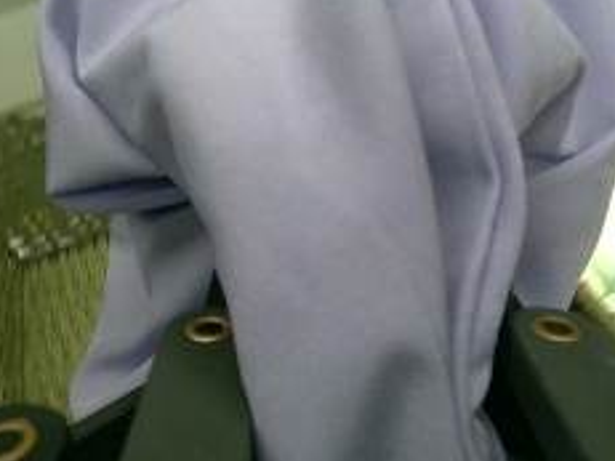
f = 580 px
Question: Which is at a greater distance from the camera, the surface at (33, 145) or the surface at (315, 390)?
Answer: The surface at (33, 145).

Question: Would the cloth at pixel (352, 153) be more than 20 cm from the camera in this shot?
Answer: Nope.

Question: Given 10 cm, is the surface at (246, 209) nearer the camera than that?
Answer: Yep.

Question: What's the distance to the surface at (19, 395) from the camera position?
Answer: 33.1 cm.

